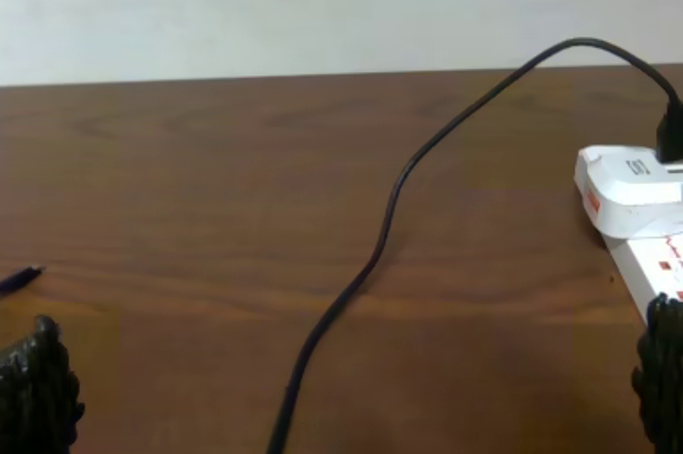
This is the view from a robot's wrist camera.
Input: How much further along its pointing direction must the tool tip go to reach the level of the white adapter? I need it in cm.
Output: 20.3 centimeters.
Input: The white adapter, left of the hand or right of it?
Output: Right.
